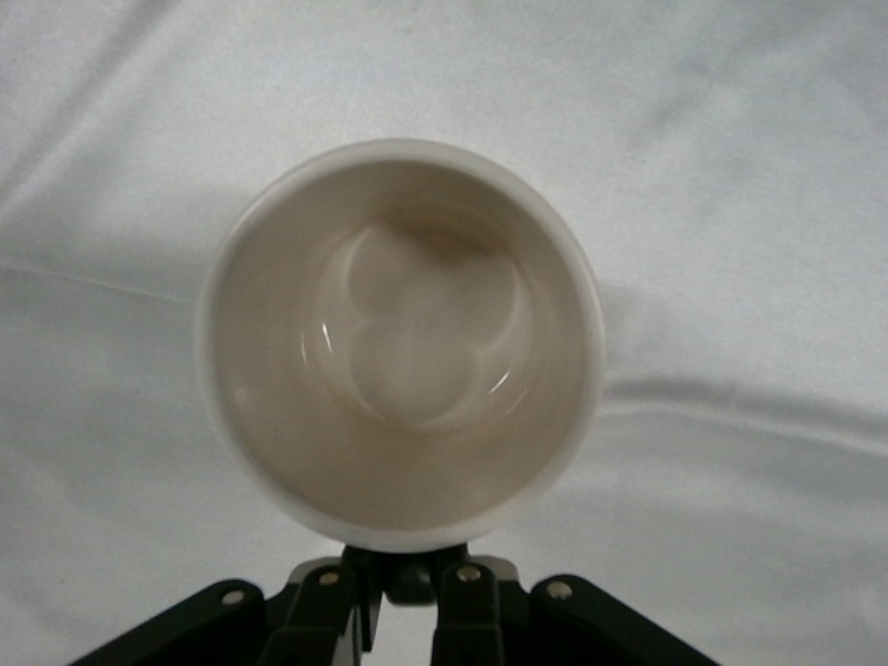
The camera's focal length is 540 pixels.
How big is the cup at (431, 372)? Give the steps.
Real span: about 11.2 cm
Opposite edges: (266, 191), (539, 491)
Span in the image = sqrt((539 - 266)^2 + (491 - 191)^2) = 406 px
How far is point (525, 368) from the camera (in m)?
0.198
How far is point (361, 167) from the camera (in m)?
0.152
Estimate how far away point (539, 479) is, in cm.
16.0
